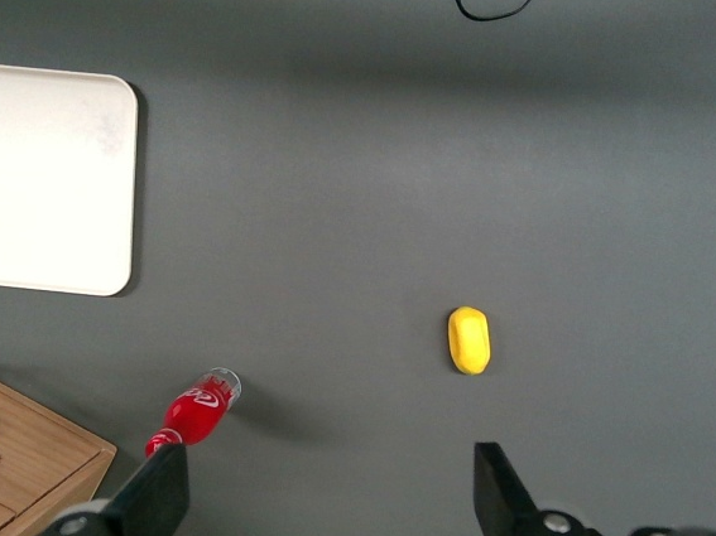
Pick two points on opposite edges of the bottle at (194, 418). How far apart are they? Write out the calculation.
Actual size ~ 5.2 cm
Edge pixels: (175, 399), (210, 434)
Size in the image = sqrt((210 - 175)**2 + (434 - 399)**2) = 49 px
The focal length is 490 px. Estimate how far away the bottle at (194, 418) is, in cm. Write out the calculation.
Depth = focal length * actual size / size in the image = 490 * 5.2 / 49 = 52.0 cm
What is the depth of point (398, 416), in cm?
62.8
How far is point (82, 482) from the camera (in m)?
0.560
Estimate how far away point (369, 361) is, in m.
0.619
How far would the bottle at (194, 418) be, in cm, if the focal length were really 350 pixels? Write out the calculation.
Depth = focal length * actual size / size in the image = 350 * 5.2 / 49 = 37.1 cm
